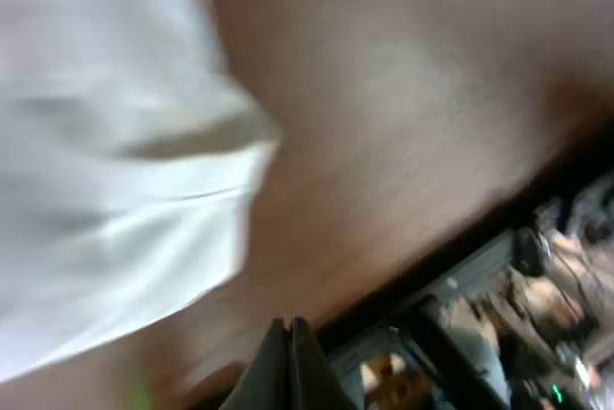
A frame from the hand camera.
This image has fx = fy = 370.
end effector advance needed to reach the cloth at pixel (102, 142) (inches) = 2
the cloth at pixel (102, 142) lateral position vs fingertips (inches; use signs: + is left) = +3
